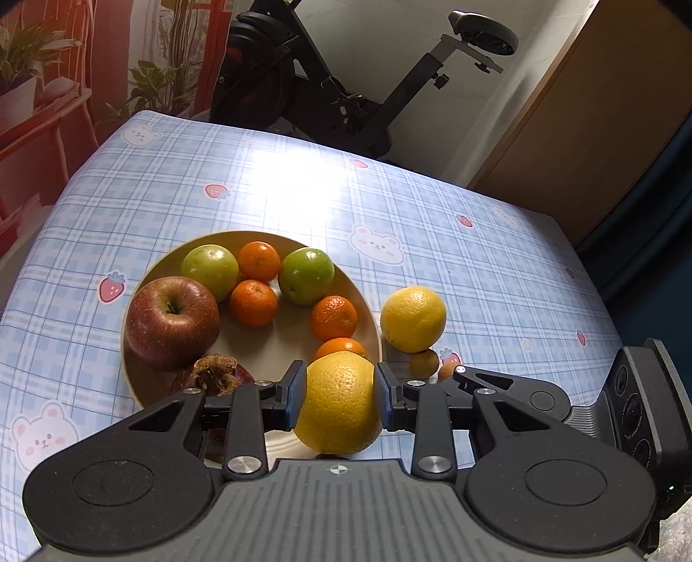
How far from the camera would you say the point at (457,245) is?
Roughly 409 mm.
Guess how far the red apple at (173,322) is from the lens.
Roughly 169 mm.
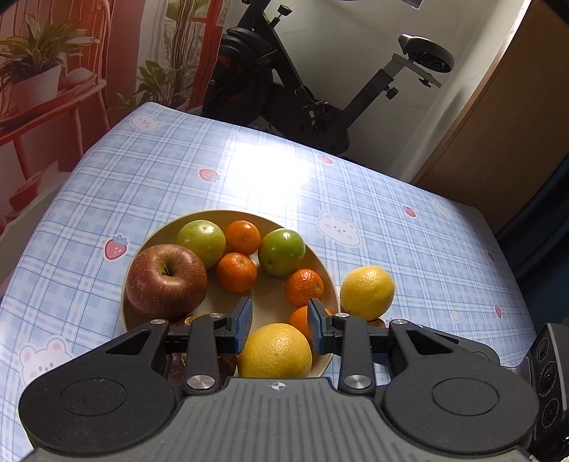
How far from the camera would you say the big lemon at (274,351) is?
Roughly 152 mm.
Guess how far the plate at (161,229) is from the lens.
Roughly 229 mm.
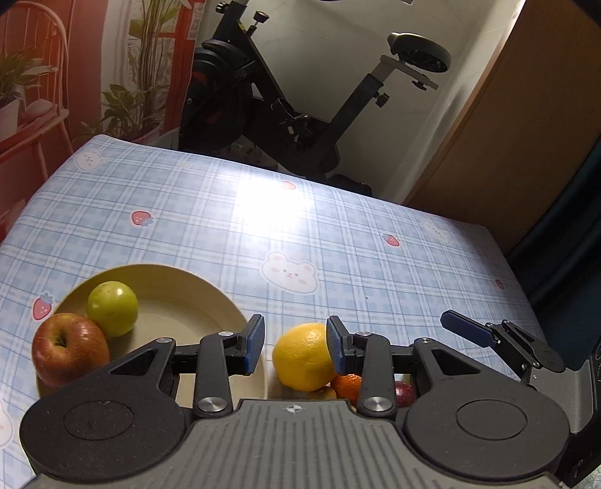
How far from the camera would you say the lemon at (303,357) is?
Roughly 198 mm.
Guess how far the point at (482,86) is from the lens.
Roughly 400 mm.
